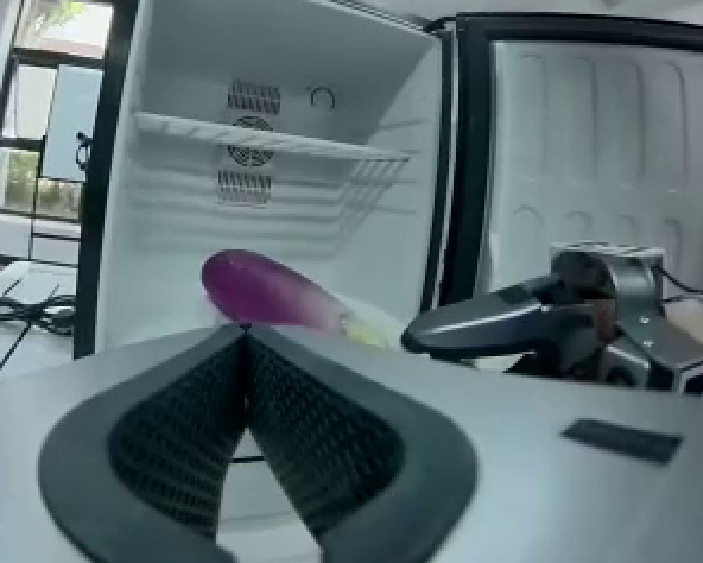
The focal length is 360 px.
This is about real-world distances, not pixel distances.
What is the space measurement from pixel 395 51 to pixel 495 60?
13.3 cm

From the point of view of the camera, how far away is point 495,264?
425mm

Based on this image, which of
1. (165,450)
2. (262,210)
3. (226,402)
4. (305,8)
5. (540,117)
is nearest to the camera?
(165,450)

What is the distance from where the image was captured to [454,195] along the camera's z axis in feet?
1.449

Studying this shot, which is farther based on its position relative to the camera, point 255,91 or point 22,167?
point 22,167

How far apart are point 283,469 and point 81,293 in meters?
0.292

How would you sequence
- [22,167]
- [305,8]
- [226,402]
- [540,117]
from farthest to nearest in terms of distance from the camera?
[22,167], [540,117], [305,8], [226,402]

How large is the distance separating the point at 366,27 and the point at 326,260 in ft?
1.281

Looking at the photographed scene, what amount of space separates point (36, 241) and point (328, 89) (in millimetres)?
3013

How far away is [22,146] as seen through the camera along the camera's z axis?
6.880 ft

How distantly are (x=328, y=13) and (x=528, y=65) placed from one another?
25.0 cm

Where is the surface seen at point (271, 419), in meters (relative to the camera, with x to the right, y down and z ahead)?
(-0.022, 0.042, 0.111)

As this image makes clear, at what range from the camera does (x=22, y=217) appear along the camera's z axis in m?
2.210

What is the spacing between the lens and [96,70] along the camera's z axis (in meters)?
2.137

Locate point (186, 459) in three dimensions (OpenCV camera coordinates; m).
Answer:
(-0.039, 0.049, 0.089)

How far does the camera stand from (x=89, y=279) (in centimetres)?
28.5

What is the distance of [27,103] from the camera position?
2.014 m

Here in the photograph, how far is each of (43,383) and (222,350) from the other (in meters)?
0.048

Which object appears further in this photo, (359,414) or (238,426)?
(238,426)

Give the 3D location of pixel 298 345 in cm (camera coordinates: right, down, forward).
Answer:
(-1.5, 1.8, 10.6)

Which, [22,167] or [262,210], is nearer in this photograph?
[262,210]

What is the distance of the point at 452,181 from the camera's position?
0.442 metres

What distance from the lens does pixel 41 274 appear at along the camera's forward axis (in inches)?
21.56
